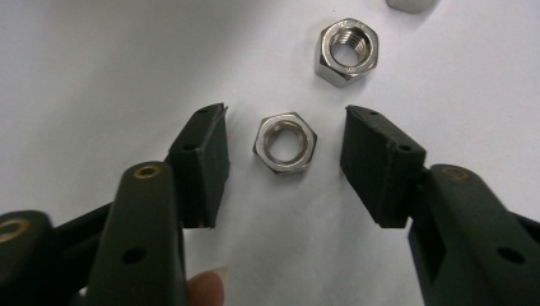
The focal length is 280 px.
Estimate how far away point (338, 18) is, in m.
0.111
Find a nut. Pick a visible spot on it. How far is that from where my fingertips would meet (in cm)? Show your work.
Where the fingertips would meet: at (282, 141), depth: about 10.8 cm
Nut: at (348, 32), depth: about 10.0 cm
Forward = object depth - fingertip depth = 10.0 - 10.8 = -0.8 cm
Right of the fingertips: about 2.4 cm
Down from the fingertips: about -3.9 cm
Distance = sqrt(forward^2 + right^2 + down^2) = sqrt((-0.8)^2 + 2.4^2 + (-3.9)^2) = 4.6 cm
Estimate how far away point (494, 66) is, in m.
0.110
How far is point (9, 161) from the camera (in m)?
0.108
